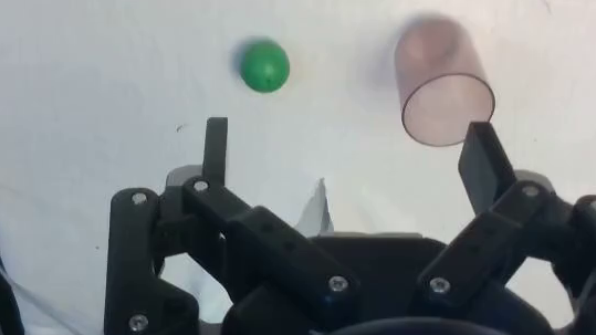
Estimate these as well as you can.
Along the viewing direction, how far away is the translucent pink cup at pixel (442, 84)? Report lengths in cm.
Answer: 50.3
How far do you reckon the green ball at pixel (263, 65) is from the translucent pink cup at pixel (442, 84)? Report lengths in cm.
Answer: 15.0
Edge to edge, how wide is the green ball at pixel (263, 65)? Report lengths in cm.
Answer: 4.2
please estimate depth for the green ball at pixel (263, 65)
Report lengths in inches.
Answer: 22.4
